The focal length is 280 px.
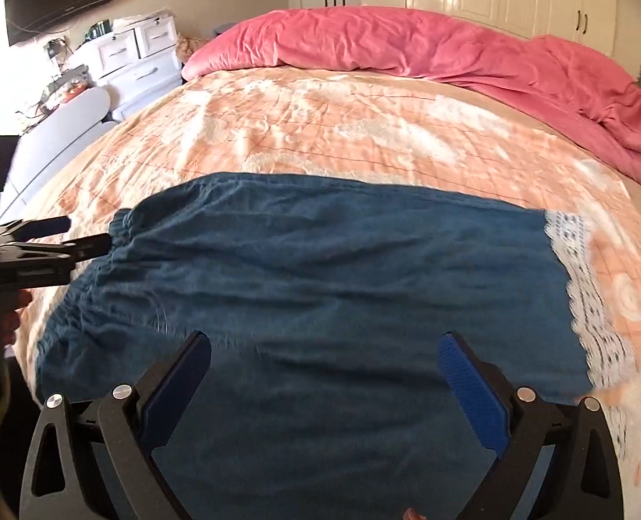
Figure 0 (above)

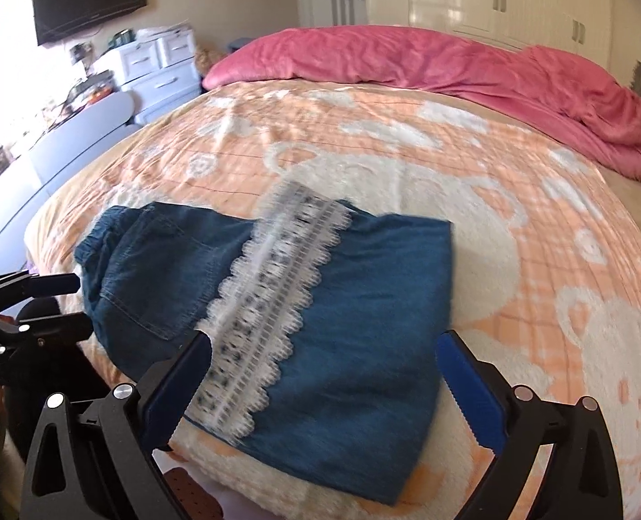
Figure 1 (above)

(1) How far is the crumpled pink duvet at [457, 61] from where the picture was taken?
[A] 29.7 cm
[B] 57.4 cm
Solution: B
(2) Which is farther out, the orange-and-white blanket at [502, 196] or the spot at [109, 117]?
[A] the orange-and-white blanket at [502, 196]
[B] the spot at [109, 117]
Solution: B
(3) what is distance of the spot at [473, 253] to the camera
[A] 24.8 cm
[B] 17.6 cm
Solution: A
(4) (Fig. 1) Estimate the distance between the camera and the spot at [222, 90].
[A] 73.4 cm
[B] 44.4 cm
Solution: A
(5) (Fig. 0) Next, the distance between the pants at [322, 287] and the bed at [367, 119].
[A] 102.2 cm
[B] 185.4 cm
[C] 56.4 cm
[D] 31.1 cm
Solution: D
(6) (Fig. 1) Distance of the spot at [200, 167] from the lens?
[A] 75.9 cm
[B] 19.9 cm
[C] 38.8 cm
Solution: C
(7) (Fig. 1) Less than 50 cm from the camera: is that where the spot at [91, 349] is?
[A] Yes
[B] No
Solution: A
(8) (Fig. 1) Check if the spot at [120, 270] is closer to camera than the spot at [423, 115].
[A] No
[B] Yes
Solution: B
